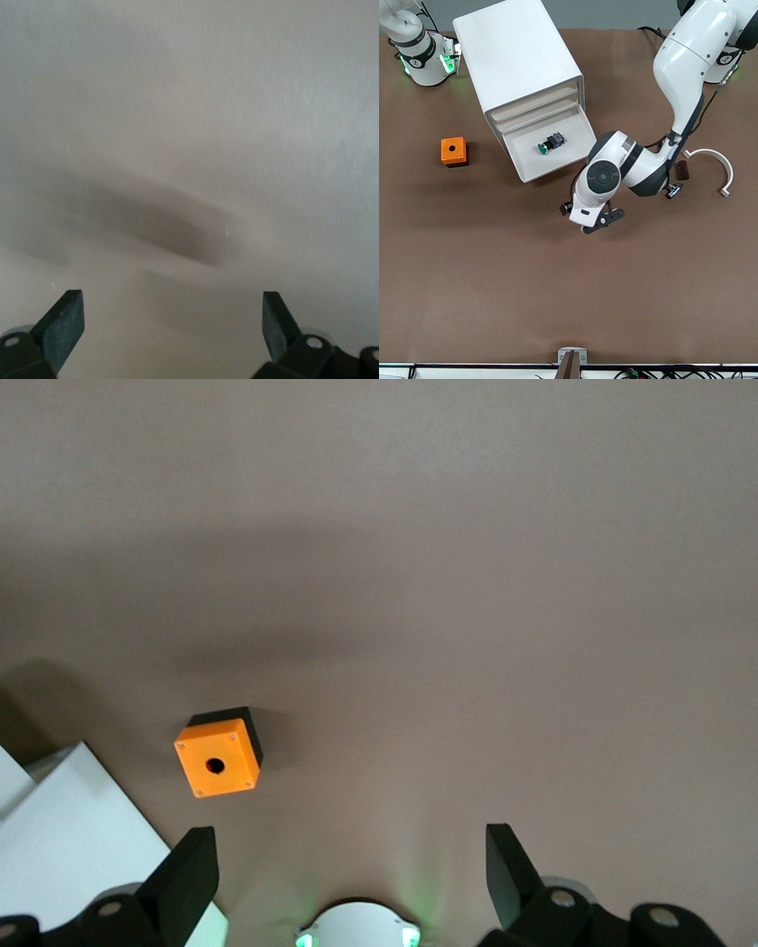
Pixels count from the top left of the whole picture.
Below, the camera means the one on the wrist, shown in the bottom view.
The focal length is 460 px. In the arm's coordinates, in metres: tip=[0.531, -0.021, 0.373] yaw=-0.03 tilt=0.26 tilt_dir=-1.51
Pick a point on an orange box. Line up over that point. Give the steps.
Orange box: pixel (218, 756)
Spot straight below the gripper: (359, 595)
Error right in the image ≈ -0.163 m
Error up in the image ≈ -0.167 m
Image right, in the arm's axes = (cos(yaw), sin(yaw)) = (cos(-0.03), sin(-0.03)) = (1.000, -0.030)
Image up, in the arm's axes = (-sin(yaw), cos(yaw)) = (0.030, 1.000)
Move = error right · image right + error up · image up = -0.163 · (1.000, -0.030) + (-0.167) · (0.030, 1.000) = (-0.168, -0.162) m
Target = tip + move = (0.531, -0.021) + (-0.168, -0.162) = (0.363, -0.183) m
Length of the move = √((-0.168)² + (-0.162)²) = 0.233 m
Already lined up (within 0.02 m)? 0.233 ≥ 0.02, so no
